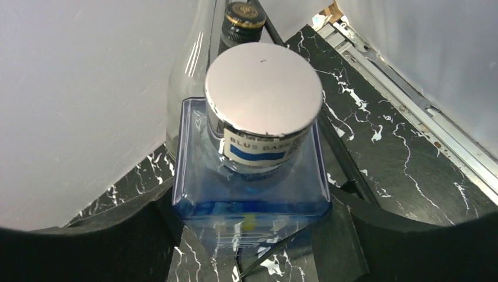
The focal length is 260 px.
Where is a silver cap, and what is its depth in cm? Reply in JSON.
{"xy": [263, 85], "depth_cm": 7.7}
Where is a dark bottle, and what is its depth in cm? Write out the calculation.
Pixel: (244, 20)
Edges: (222, 26), (261, 34)
Apparent span = sqrt((261 - 222)^2 + (34 - 26)^2) = 40 px
True span ≈ 2.7 cm
Depth = focal length * true span / apparent span = 260 * 2.7 / 40 = 17.6 cm
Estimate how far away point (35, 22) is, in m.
0.296
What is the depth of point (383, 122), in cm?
31.2
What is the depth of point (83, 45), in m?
0.336
